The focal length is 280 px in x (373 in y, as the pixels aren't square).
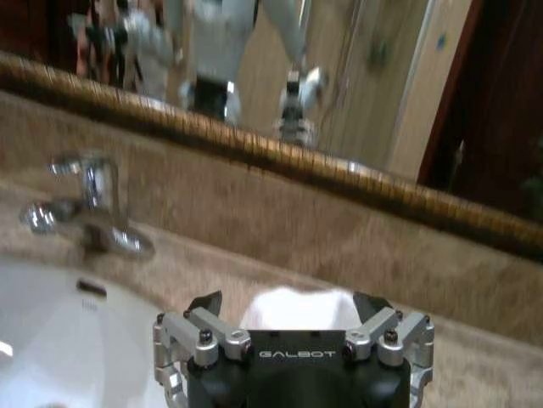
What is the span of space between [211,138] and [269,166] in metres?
0.100

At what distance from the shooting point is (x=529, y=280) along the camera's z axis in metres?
0.490

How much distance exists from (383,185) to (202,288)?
31.7 centimetres

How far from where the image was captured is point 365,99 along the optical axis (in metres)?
2.270

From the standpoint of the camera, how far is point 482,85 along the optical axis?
143.2 centimetres

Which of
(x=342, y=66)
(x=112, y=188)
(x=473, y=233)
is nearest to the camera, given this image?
(x=112, y=188)

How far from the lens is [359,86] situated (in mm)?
2258

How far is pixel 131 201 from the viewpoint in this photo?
49.2 cm

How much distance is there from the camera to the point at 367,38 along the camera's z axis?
2173 mm

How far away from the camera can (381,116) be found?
226.2 cm

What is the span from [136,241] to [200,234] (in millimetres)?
109

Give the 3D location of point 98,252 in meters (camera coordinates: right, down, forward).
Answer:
(-0.269, 0.049, 0.419)

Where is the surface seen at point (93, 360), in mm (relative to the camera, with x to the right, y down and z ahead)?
(-283, 178, 429)

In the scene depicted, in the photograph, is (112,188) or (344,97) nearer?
(112,188)

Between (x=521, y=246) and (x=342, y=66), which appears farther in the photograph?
(x=342, y=66)

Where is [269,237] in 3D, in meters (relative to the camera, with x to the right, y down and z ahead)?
(-0.009, 0.038, 0.495)

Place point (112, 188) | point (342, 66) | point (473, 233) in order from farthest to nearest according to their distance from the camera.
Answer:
1. point (342, 66)
2. point (473, 233)
3. point (112, 188)

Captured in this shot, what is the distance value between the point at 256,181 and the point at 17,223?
0.375m

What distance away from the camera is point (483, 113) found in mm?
1406

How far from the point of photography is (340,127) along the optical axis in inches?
92.75

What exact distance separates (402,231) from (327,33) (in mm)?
2033

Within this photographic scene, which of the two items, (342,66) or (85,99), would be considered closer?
(85,99)

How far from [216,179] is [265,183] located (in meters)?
0.085
